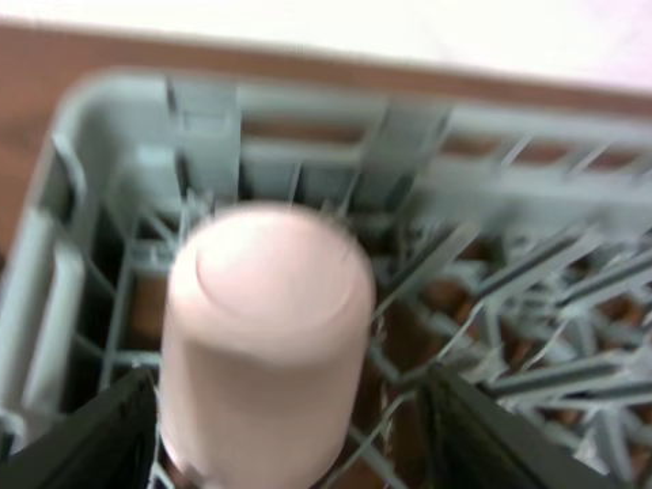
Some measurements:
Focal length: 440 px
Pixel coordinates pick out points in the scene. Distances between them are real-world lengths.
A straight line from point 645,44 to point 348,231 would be 11.0 in long.
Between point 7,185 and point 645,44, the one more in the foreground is point 7,185.
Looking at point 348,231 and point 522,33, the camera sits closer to point 348,231.
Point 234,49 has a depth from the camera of 13.4 in.
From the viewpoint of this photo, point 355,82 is 13.7 in away.
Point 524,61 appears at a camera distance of 14.4 in.
